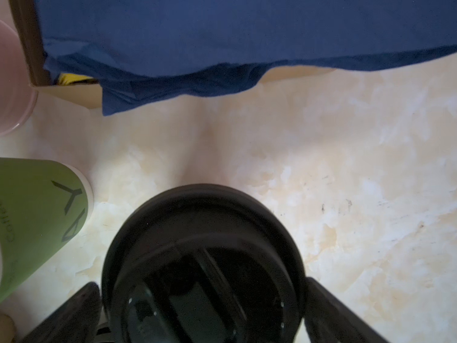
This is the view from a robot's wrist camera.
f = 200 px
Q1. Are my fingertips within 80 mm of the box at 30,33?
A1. nope

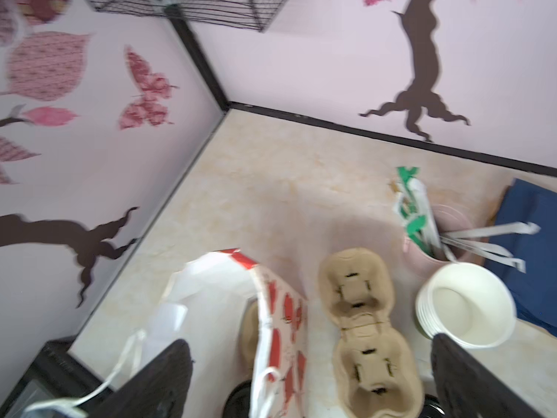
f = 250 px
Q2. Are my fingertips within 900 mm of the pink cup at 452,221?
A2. yep

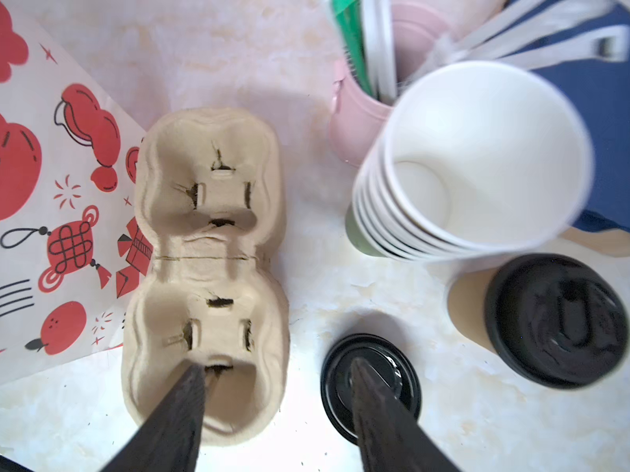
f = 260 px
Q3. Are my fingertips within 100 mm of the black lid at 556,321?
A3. nope

